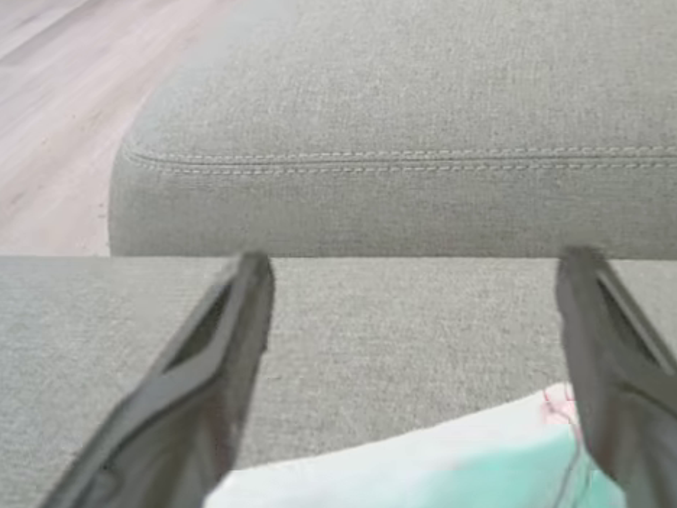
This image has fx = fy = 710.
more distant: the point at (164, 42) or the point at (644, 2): the point at (164, 42)
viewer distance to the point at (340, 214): 38.7 cm
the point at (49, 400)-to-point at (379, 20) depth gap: 23.0 cm
